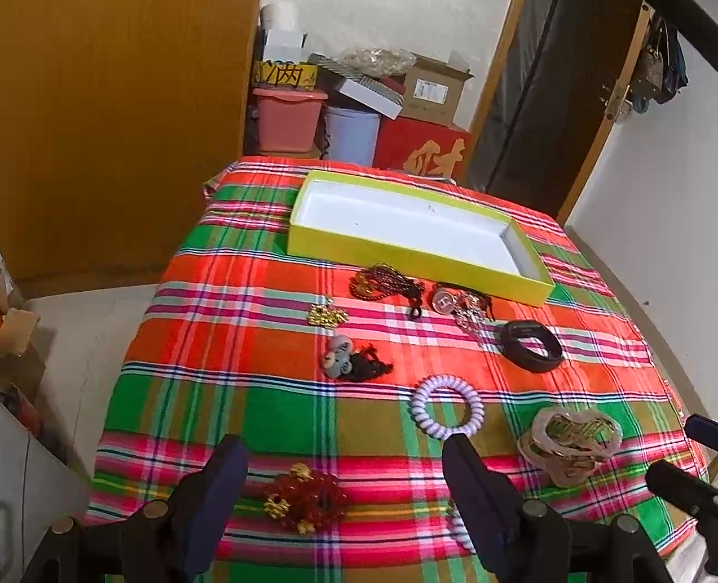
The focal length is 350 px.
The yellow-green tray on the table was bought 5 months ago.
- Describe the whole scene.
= A table covered with a colorful plaid cloth holds an empty yellow-green tray with a white interior and several small accessories, including a lilac coiled ring, a black band and a red beaded item. Dark gripper fingers reach in from the bottom of the view. Behind the table are stacked boxes and bins against a white wall, with a brown wooden surface on the left and a dark doorway on the right.
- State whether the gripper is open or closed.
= The gripper is open.
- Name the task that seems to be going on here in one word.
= Sorting
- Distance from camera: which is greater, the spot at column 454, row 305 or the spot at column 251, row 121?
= spot at column 251, row 121
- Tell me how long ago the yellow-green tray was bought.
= The yellow-green tray was bought 5 months ago.
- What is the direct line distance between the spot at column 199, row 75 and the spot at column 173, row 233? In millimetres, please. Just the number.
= 435
